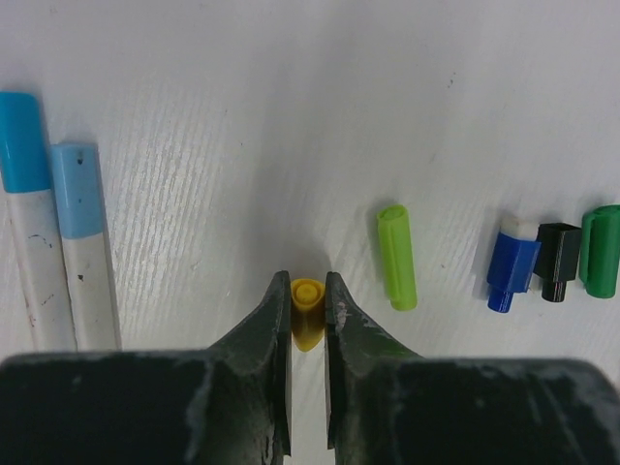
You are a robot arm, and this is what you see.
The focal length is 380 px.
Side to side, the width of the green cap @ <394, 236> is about 11 mm.
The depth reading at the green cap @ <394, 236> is 143 mm.
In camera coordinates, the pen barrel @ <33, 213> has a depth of 123 mm.
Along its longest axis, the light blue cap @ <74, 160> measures 31 mm.
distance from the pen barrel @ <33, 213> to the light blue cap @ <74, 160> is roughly 24 mm
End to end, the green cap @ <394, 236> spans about 42 mm.
